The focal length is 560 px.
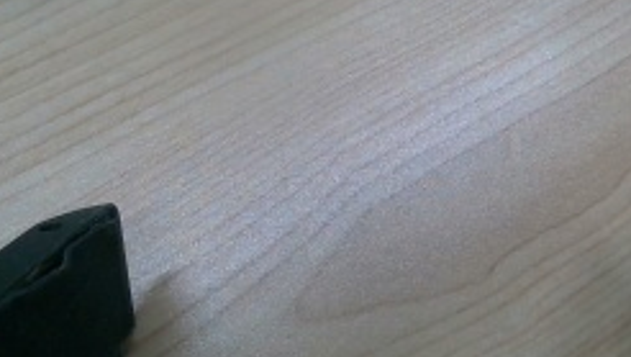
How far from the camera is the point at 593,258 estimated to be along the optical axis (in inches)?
3.89

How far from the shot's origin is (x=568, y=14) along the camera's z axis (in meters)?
0.126

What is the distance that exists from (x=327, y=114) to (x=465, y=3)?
4.4cm

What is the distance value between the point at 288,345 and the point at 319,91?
0.174 feet

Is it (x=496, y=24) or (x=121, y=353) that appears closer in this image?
(x=121, y=353)

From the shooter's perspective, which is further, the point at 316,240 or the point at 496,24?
the point at 496,24

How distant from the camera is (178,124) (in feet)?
0.382

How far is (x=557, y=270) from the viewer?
9.8 cm

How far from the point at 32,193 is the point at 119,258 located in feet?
0.125

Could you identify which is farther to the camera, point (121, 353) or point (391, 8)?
point (391, 8)

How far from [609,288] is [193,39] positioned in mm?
99

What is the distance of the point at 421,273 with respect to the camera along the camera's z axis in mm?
99

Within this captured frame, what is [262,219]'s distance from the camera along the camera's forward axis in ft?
0.346

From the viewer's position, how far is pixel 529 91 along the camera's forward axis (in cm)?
11.7

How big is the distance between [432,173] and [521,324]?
0.033 m

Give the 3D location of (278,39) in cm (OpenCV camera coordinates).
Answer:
(-0.8, -3.1, 12.6)

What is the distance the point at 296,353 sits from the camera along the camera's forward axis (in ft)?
0.308

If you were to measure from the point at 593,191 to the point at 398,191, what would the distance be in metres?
0.038

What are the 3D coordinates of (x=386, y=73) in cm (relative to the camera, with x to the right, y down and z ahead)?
(1.5, -2.3, 12.0)

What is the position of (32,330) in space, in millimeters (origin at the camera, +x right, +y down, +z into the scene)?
(-33, 18, 66)

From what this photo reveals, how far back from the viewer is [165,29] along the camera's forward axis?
129 millimetres
